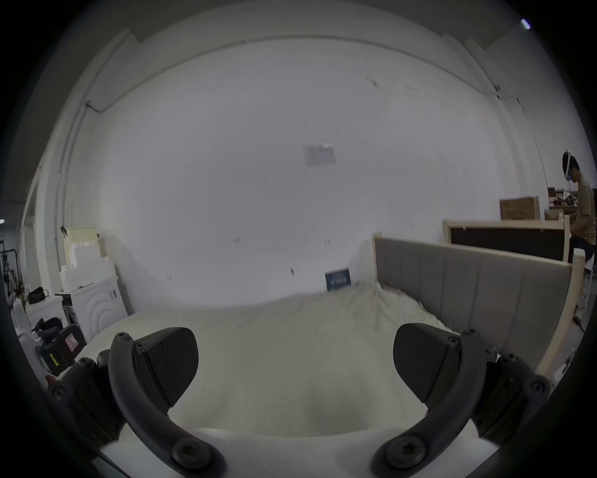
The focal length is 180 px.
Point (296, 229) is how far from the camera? 1182 mm
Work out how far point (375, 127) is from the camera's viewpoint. 1173 mm
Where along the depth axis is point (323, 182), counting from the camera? 1176 mm
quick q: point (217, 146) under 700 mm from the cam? no
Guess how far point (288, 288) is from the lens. 1198 mm
